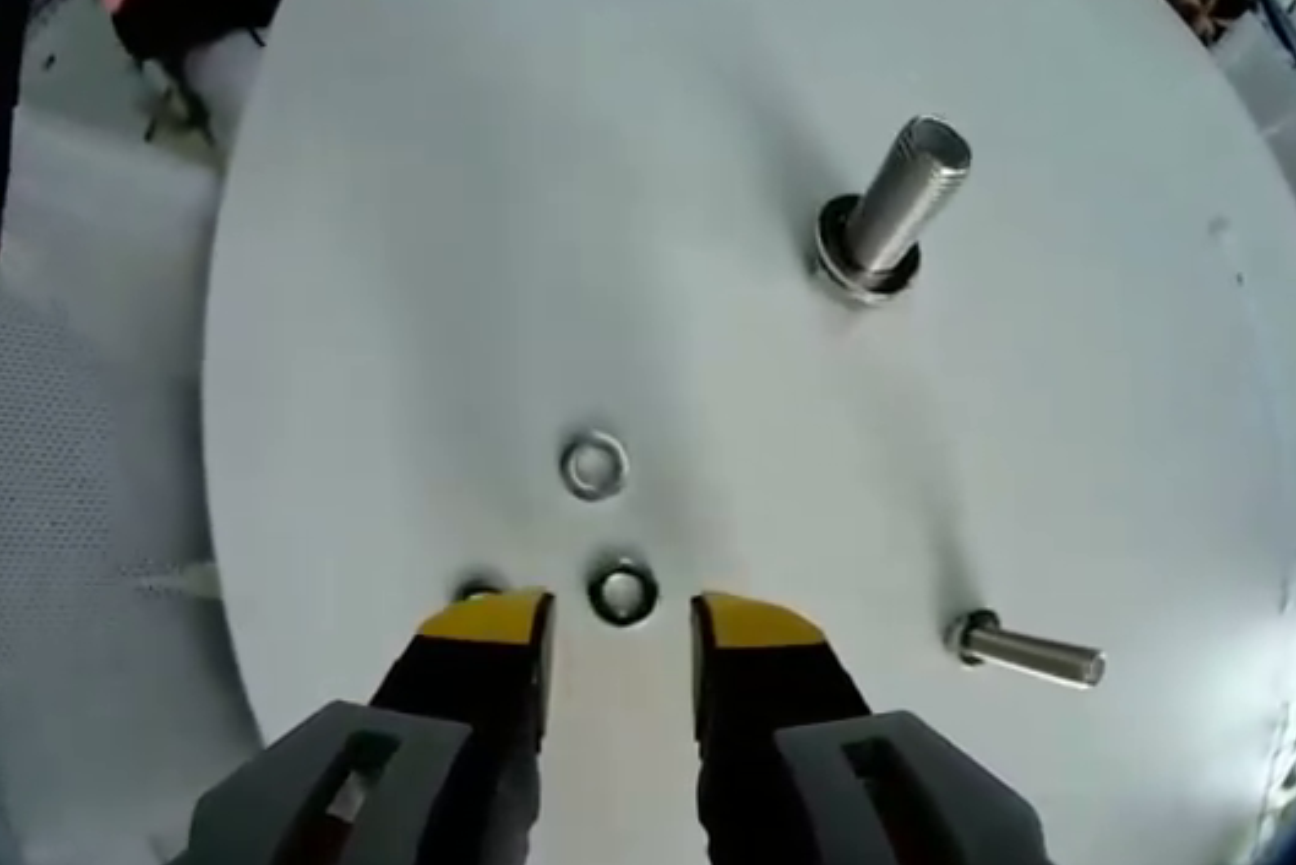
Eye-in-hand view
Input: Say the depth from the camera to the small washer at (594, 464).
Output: 14.4 centimeters.
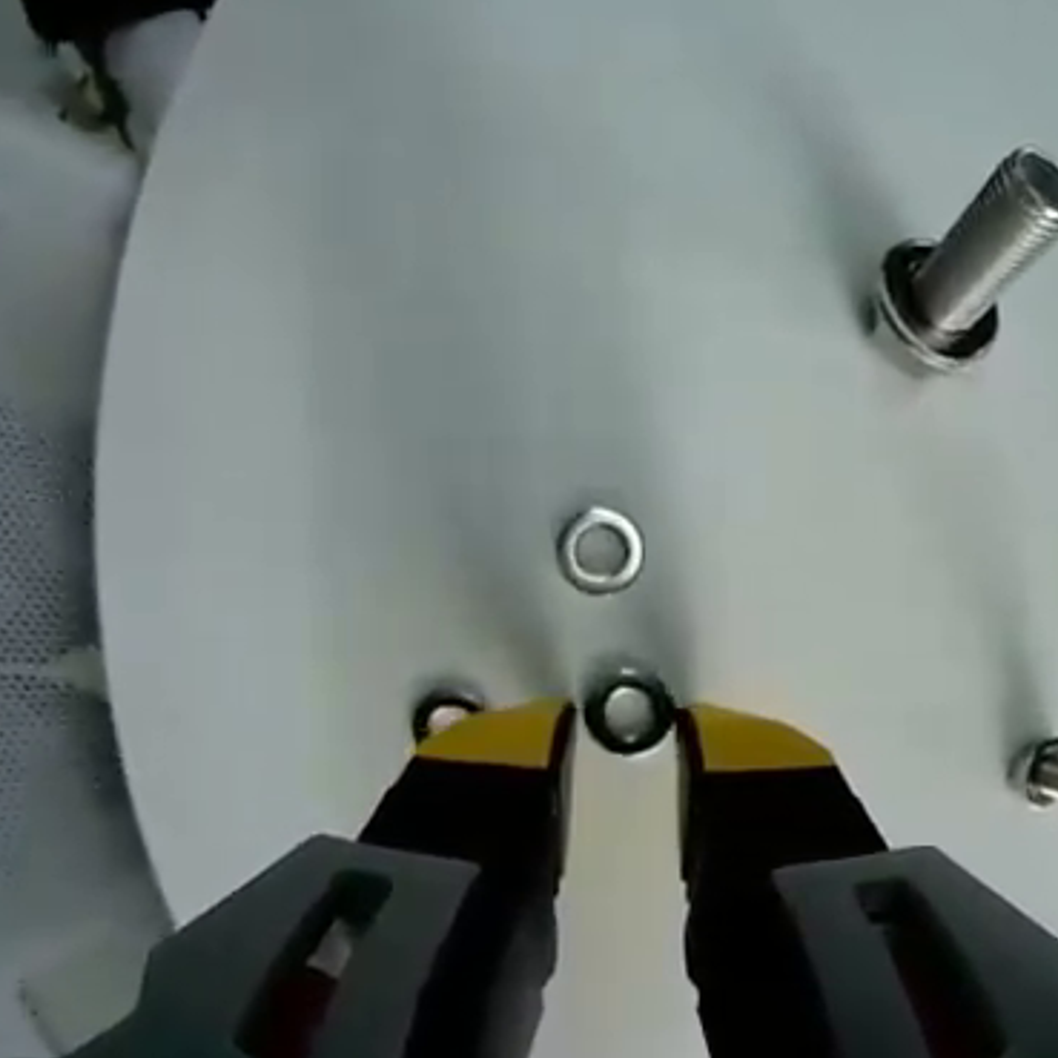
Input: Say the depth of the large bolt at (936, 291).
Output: 12.4 centimeters.
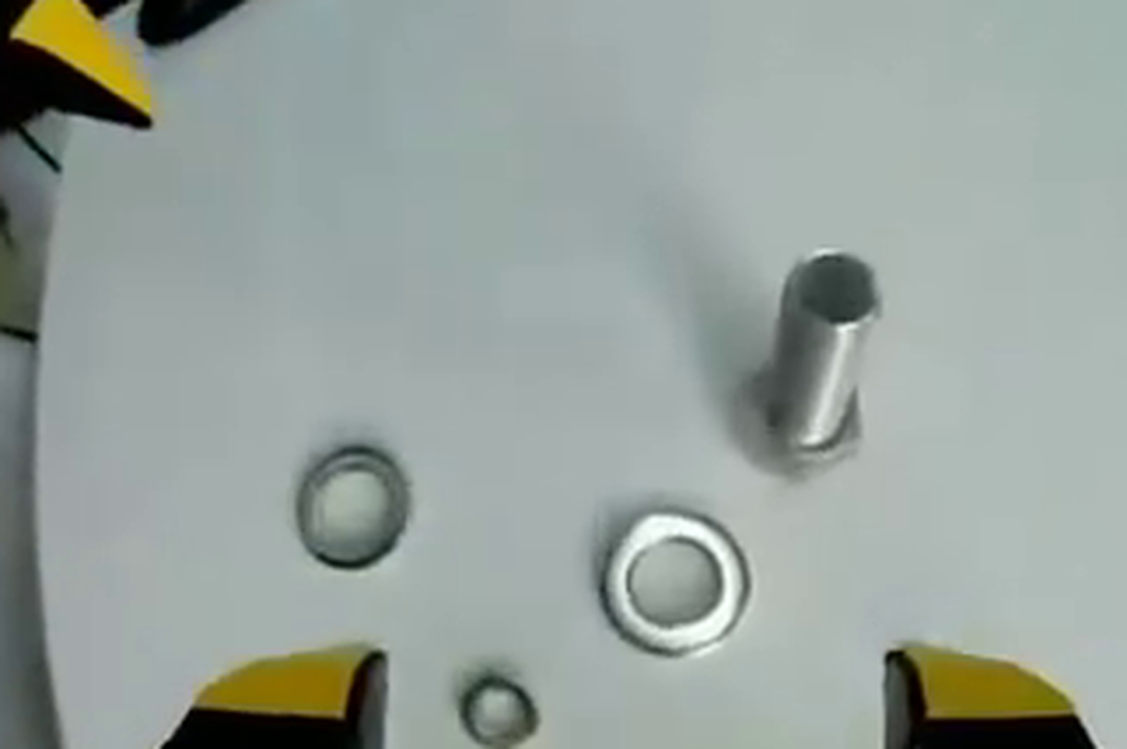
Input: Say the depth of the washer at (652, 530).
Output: 17.8 centimeters.
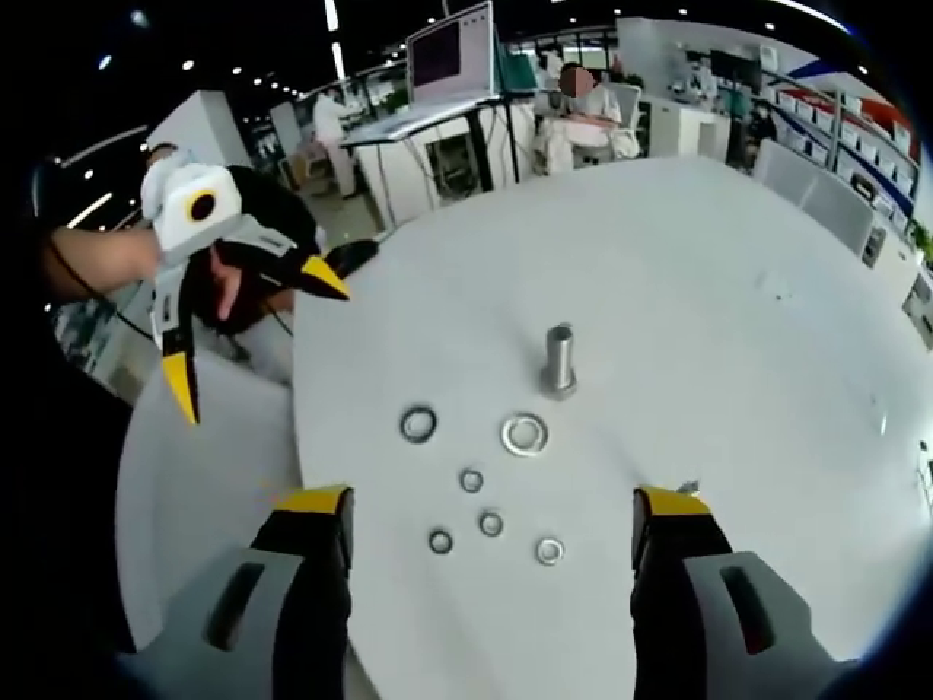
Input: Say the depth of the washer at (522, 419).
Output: 24.1 centimeters.
